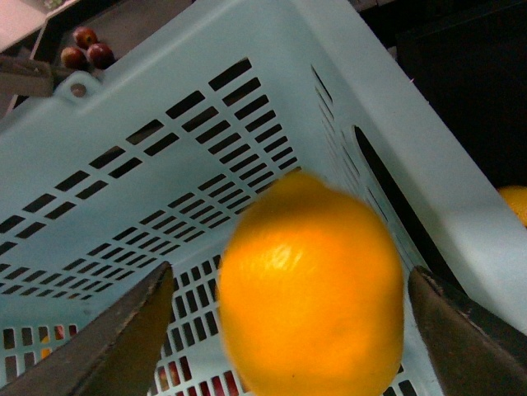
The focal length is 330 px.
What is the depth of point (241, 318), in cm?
10.0
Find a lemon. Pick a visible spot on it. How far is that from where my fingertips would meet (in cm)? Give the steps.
Where the fingertips would meet: pixel (289, 275), depth ≈ 10.0 cm
Lemon: pixel (309, 289), depth ≈ 9.4 cm
Forward = object depth − fingertip depth = 9.4 − 10.0 = -0.6 cm
Right of the fingertips ≈ 0.5 cm
Down from the fingertips ≈ 0.3 cm
Distance = √(forward² + right² + down²) = √((-0.6)² + 0.5² + 0.3²) = 0.8 cm
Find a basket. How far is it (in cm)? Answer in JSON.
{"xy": [123, 106], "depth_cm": 17.9}
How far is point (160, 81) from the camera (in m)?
0.175
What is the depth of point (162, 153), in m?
0.219
